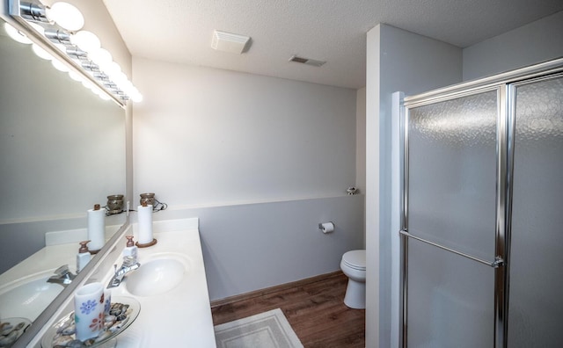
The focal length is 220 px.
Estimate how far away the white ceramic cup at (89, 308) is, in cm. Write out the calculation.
Endpoints: (88, 283), (88, 339)
Actual size ~ 17.9 cm
Size in pixels = 339 - 283 = 56 px
Depth = focal length * actual size / size in pixels = 220 * 17.9 / 56 = 70.3 cm
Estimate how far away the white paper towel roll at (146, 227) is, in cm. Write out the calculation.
Endpoints: (144, 206), (144, 244)
Actual size ~ 27.6 cm
Size in pixels = 244 - 206 = 38 px
Depth = focal length * actual size / size in pixels = 220 * 27.6 / 38 = 159.8 cm
